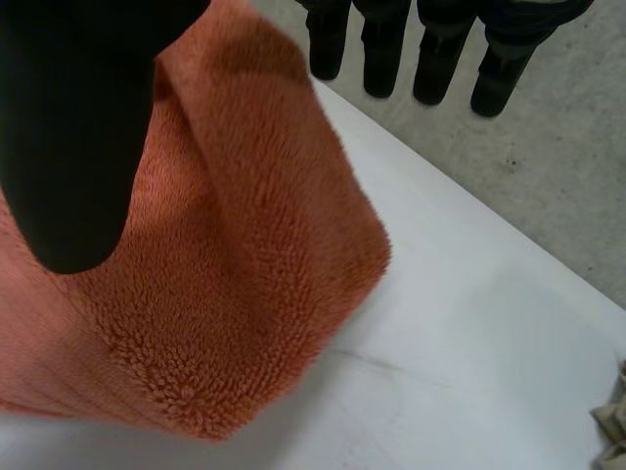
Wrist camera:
Question: Guess how far the spot at pixel [584, 187] is from the lens. Report lengths in inches.
Answer: 22.0 in

Question: Guess how far the spot at pixel [560, 419] is from the lens. Report lengths in inches.
Answer: 10.2 in

Question: Guess how far the spot at pixel [443, 353] is from the lens. Report lengths in inches.
Answer: 9.9 in

Question: Guess how far the spot at pixel [449, 257] is from the lens. Report lengths in inches.
Answer: 14.8 in

Question: Guess how far the spot at pixel [556, 225] is from the lens. Report lengths in inches.
Answer: 23.2 in

Question: Guess how far the spot at pixel [549, 346] is from the lens. Report lengths in inches.
Answer: 13.3 in

Question: If you measured straight from the spot at pixel [443, 353] to the spot at pixel [556, 225] with a ruler, what would you get? Report lengths in inches.
Answer: 17.9 in

Question: What's the camera depth reading for the spot at pixel [376, 107]? Report lengths in inches.
Answer: 27.5 in

